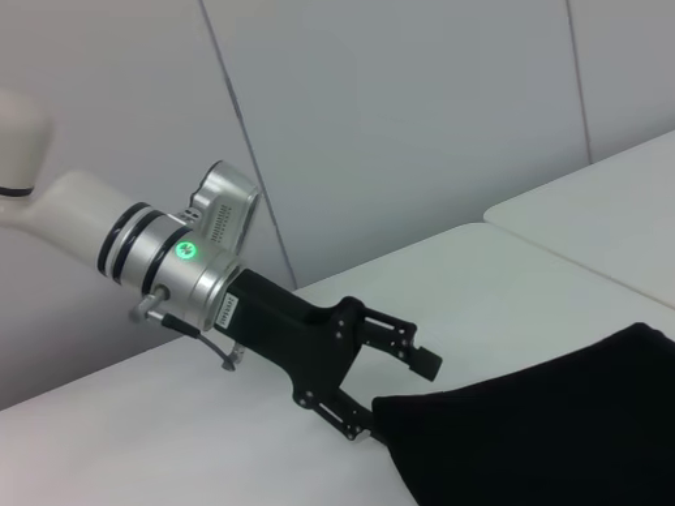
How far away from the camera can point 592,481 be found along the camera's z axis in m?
0.454

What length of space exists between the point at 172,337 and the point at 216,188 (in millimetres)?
371

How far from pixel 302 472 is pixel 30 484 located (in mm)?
240

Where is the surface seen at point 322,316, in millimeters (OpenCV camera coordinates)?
(-9, 40, 499)

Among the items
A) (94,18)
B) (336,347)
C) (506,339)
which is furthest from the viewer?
(94,18)

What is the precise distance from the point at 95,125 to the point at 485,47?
0.424 meters

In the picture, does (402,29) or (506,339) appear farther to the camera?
(402,29)

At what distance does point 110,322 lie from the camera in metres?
0.863

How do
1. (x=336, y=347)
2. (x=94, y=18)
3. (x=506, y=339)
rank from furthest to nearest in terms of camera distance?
(x=94, y=18)
(x=506, y=339)
(x=336, y=347)

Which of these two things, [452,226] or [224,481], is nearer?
[224,481]

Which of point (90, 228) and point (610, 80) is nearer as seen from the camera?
point (90, 228)

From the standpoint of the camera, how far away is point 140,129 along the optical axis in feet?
2.667

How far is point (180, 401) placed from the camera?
69.4 centimetres

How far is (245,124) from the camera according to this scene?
0.839 meters

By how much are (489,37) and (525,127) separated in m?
0.118

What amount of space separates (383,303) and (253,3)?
326mm

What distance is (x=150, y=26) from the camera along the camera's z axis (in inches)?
30.64

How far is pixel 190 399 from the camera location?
69.1 cm

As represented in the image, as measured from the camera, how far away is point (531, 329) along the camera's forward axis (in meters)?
0.632

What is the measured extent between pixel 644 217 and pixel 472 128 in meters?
0.232

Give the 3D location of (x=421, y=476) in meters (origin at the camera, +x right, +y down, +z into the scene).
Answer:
(0.053, 0.142, 0.501)

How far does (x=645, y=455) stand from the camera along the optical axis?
0.462 meters

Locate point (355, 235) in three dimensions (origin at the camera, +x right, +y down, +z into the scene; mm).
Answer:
(21, -21, 920)
